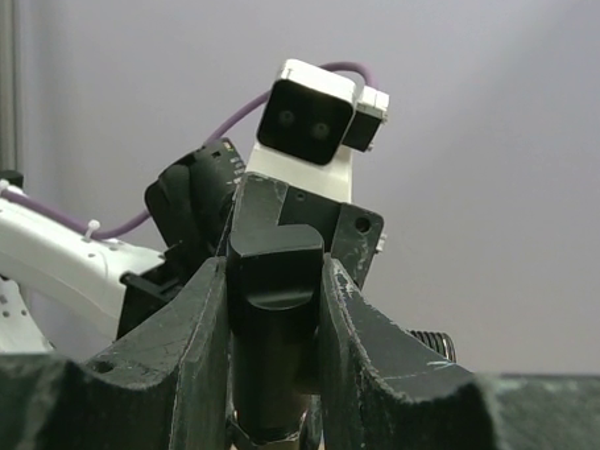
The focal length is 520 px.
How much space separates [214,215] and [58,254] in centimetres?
14.1

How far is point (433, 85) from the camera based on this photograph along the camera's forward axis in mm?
634

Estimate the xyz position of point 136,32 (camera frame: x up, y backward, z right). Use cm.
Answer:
(24.4, -63.9, -20.7)

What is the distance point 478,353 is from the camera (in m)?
0.717

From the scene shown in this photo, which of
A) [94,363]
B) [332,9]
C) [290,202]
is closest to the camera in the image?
[94,363]

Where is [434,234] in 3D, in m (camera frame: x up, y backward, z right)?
(-0.011, -0.680, 0.173)

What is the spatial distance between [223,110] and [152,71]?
104mm

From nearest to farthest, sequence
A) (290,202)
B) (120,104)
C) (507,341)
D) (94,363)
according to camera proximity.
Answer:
1. (94,363)
2. (290,202)
3. (120,104)
4. (507,341)

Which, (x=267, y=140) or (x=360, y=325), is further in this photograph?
(x=267, y=140)

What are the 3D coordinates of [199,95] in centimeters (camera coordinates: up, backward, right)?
(16.5, -65.3, -12.8)

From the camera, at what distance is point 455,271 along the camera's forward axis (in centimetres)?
69.0

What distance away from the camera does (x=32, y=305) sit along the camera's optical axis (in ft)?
2.406

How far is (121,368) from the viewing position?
7.2 cm

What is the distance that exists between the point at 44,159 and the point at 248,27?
0.329 metres

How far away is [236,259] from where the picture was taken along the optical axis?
0.129 meters

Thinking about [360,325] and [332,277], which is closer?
[360,325]

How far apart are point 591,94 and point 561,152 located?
7.5 centimetres

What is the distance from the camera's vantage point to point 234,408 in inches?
6.02

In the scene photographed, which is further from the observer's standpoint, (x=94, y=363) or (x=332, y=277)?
(x=332, y=277)

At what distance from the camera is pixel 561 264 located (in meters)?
0.679

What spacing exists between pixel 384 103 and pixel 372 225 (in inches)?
2.86

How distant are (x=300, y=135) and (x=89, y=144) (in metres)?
0.506

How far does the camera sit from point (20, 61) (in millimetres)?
651
